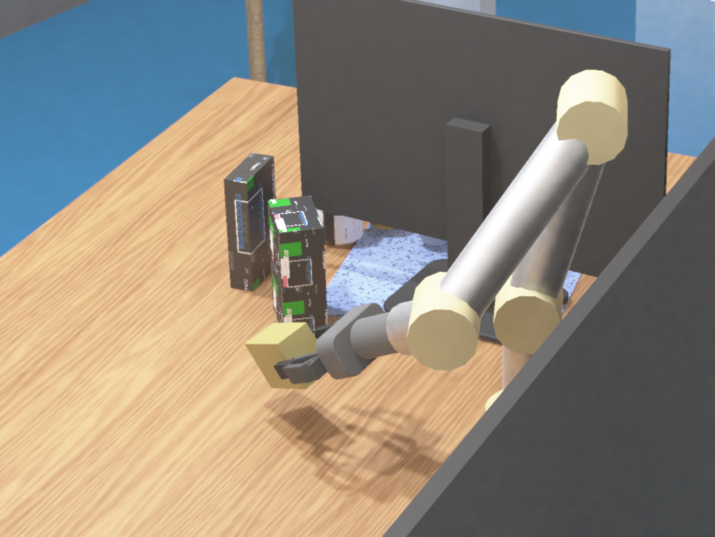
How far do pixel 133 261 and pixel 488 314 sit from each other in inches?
21.44

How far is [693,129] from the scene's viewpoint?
15.516 feet

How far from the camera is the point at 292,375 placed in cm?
295.2

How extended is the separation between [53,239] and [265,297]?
37.7 cm

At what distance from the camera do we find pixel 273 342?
9.854 feet

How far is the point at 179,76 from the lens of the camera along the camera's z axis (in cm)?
580.7

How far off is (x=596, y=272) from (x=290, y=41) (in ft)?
9.43

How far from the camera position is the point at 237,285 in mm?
3396

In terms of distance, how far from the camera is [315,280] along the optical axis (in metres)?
3.23

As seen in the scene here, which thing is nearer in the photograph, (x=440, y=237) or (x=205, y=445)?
(x=205, y=445)

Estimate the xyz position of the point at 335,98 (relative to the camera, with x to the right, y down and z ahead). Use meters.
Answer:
(-0.030, -0.234, 3.305)

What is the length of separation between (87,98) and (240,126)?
189.0 centimetres

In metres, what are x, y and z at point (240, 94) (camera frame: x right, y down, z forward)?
(-0.194, -0.289, 3.998)

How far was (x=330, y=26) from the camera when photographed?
10.689 feet

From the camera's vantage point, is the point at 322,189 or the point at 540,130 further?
the point at 322,189

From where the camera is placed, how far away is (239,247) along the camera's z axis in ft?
11.04

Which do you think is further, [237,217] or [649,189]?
[237,217]
